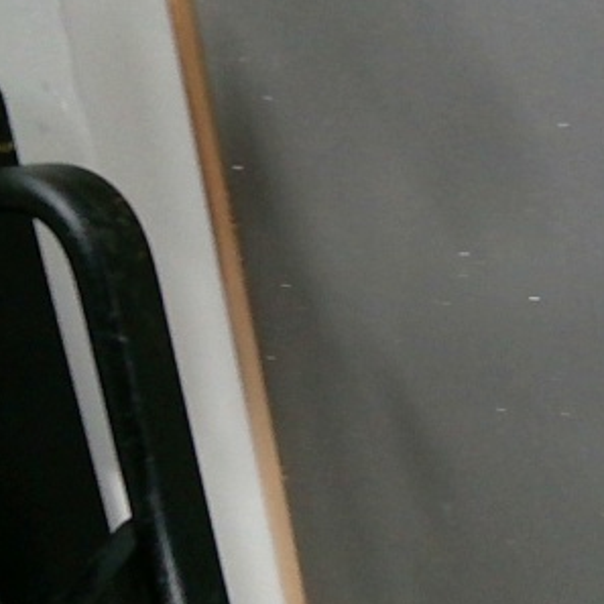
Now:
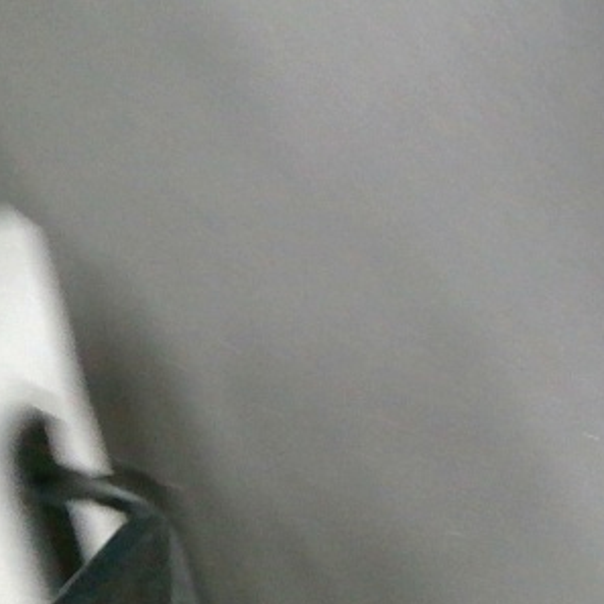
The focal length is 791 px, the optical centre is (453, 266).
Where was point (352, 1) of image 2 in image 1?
out of view
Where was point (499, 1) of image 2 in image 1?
out of view
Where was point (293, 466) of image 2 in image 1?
out of view
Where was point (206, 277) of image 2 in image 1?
out of view
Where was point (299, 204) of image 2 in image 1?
out of view
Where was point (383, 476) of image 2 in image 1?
out of view
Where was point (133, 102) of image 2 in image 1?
out of view
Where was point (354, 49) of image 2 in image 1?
out of view
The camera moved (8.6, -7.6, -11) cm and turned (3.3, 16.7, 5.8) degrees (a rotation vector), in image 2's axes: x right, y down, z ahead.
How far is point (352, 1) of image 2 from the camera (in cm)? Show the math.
In image 1: out of view, so can't triangulate
Depth by eye ≈ 34.8 cm
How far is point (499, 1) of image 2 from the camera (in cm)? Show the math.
In image 1: out of view, so can't triangulate
Depth by eye ≈ 35.0 cm
